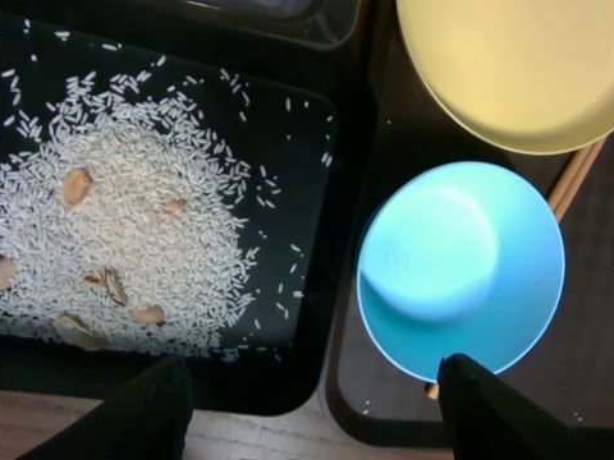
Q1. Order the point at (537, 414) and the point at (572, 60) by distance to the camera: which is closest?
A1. The point at (537, 414).

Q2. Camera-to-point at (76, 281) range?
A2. Roughly 23.2 centimetres.

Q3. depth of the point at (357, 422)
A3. Roughly 26.9 centimetres.

